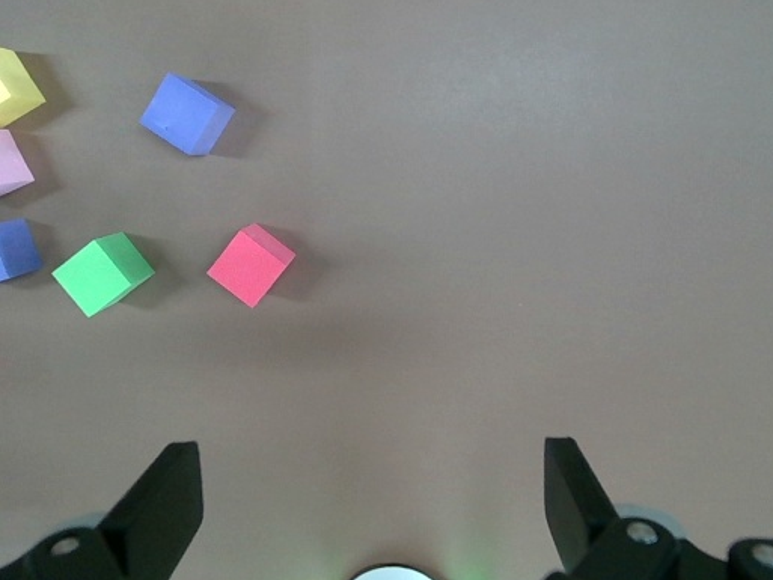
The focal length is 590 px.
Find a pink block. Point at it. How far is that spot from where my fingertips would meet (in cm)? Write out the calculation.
Where the fingertips would meet: pixel (373, 449), depth ≈ 16.4 cm
Pink block: pixel (249, 265), depth ≈ 60.6 cm
Forward = object depth − fingertip depth = 60.6 − 16.4 = 44.2 cm
Right of the fingertips ≈ -15.8 cm
Down from the fingertips ≈ -3.0 cm
Distance = √(forward² + right² + down²) = √(44.2² + (-15.8)² + (-3.0)²) = 47.0 cm
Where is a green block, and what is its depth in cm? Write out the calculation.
Pixel: (109, 268)
Edge pixels: (72, 297), (134, 248)
Span in pixels = √((134 − 72)² + (297 − 248)²) = 79 px
Actual span ≈ 8.0 cm
Distance = focal length × actual span / span in pixels = 590 × 8.0 / 79 = 59.7 cm
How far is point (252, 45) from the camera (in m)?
0.631
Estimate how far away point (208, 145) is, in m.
0.627
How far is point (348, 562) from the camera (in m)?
0.723
